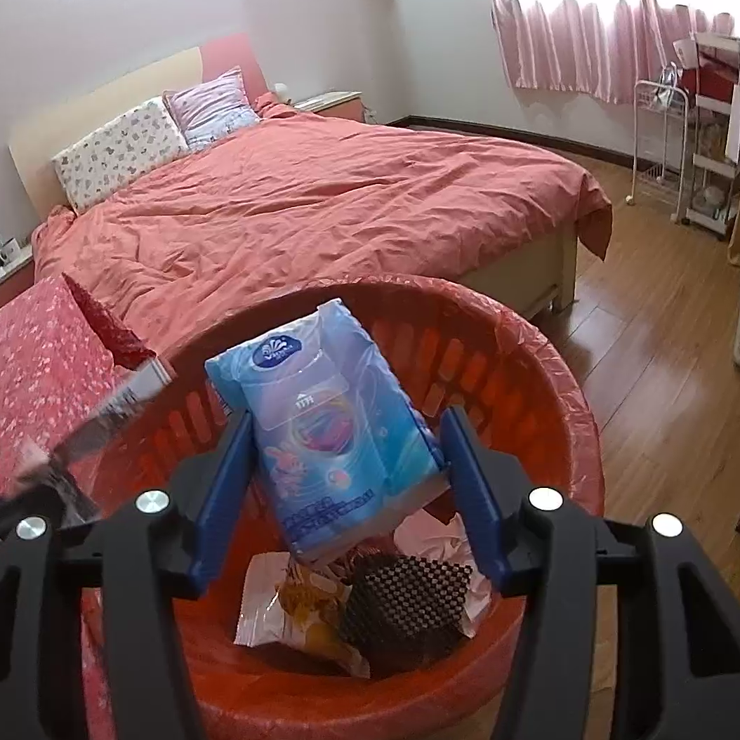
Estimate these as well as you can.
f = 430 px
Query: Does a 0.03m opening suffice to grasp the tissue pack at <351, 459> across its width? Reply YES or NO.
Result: NO
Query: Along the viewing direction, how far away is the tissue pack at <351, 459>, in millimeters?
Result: Around 106mm.
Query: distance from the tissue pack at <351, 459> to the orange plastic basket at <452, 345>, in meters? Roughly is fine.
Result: About 0.17m apart.
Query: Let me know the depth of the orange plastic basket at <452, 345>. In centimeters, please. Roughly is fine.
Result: The camera is 27cm from the orange plastic basket at <452, 345>.
